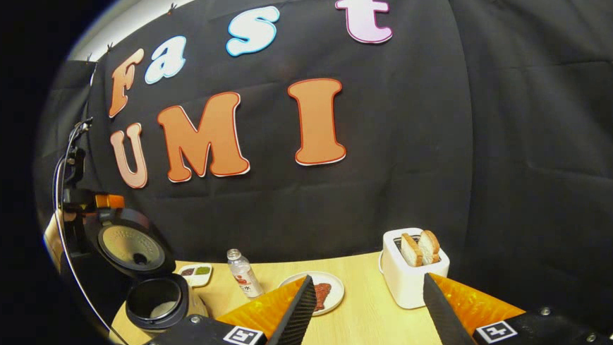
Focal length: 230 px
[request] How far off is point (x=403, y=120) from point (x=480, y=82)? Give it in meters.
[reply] around 0.358m
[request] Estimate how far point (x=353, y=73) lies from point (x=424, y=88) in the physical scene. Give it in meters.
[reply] around 0.254m
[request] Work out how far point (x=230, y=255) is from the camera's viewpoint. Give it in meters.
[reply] around 0.553m
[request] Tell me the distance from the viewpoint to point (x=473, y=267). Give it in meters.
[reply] around 0.651m
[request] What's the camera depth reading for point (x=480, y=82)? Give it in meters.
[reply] around 0.570m
